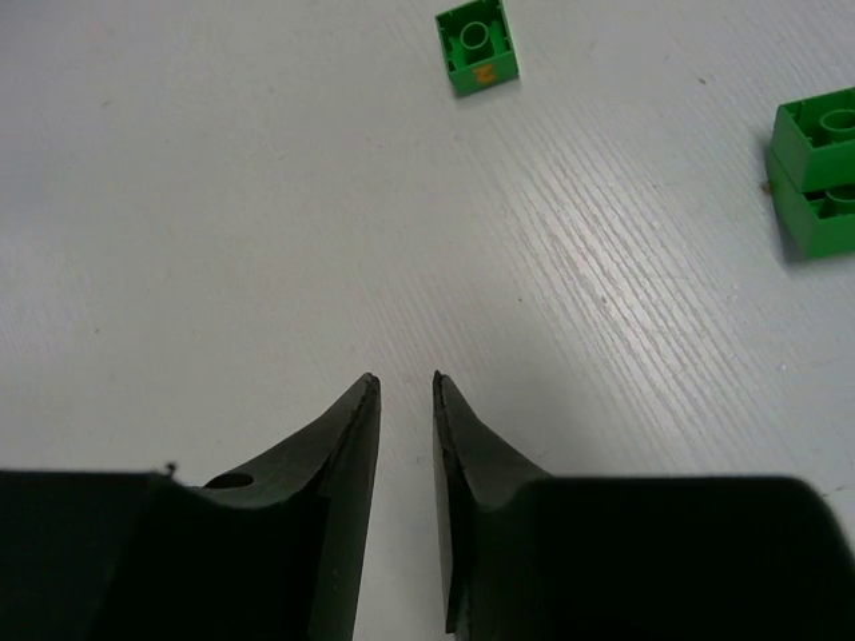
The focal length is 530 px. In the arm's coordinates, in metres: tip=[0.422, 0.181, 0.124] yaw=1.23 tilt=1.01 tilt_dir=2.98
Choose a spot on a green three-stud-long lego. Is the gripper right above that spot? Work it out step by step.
Green three-stud-long lego: at (811, 154)
Spot straight below the gripper: (473, 384)
Offset right in the image ≈ 0.129 m
Offset up in the image ≈ 0.083 m
Image right, in the arm's axes = (cos(yaw), sin(yaw)) = (cos(1.23), sin(1.23)) = (0.334, 0.942)
Image up, in the arm's axes = (-sin(yaw), cos(yaw)) = (-0.942, 0.334)
Move = offset right × image right + offset up × image up = 0.129 × (0.334, 0.942) + 0.083 × (-0.942, 0.334) = (-0.035, 0.149) m
New position = tip + move = (0.422, 0.181) + (-0.035, 0.149) = (0.387, 0.330) m
Length of the move = √((-0.035)² + 0.149²) = 0.153 m
Lined up (within 0.02 m)? 0.153 ≥ 0.02, so no
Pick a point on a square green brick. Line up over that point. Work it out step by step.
Square green brick: at (818, 219)
Spot straight below the gripper: (473, 384)
Offset right in the image ≈ 0.132 m
Offset up in the image ≈ 0.061 m
Image right, in the arm's axes = (cos(yaw), sin(yaw)) = (cos(1.23), sin(1.23)) = (0.334, 0.942)
Image up, in the arm's axes = (-sin(yaw), cos(yaw)) = (-0.942, 0.334)
Move = offset right × image right + offset up × image up = 0.132 × (0.334, 0.942) + 0.061 × (-0.942, 0.334) = (-0.013, 0.145) m
New position = tip + move = (0.422, 0.181) + (-0.013, 0.145) = (0.409, 0.326) m
Length of the move = √((-0.013)² + 0.145²) = 0.146 m
Already lined up (within 0.02 m)? 0.146 ≥ 0.02, so no
